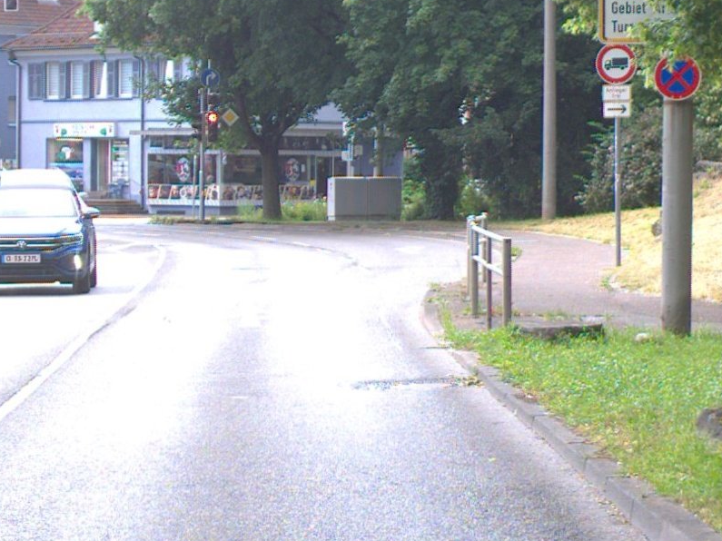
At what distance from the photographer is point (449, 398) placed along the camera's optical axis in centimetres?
2194

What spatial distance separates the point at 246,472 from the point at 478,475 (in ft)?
4.00

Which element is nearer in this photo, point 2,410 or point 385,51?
point 2,410

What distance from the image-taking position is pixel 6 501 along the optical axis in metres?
14.8

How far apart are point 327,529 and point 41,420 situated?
672cm

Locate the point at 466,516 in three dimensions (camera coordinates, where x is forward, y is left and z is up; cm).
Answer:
(1418, -48, -111)

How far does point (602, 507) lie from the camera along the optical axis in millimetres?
14578

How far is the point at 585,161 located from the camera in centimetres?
7807

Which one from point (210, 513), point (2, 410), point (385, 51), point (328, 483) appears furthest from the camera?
point (385, 51)

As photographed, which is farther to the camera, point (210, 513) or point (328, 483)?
point (328, 483)

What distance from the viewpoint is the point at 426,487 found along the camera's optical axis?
15.4 meters

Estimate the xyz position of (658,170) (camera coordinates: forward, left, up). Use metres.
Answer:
(73.22, -7.00, 2.34)

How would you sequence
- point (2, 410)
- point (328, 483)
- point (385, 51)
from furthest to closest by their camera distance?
point (385, 51) → point (2, 410) → point (328, 483)

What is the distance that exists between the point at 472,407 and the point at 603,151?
58.0 meters

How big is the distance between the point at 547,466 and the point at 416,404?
4.95 metres

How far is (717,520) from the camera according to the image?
12.9 metres

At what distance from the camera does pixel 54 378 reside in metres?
24.3

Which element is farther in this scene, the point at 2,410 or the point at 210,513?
the point at 2,410

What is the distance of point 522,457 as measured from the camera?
673 inches

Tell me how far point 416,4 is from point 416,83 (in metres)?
3.49

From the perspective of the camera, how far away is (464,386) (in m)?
23.6

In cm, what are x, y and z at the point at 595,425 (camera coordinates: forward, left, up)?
(1801, -135, -89)

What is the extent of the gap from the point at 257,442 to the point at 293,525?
4413 mm
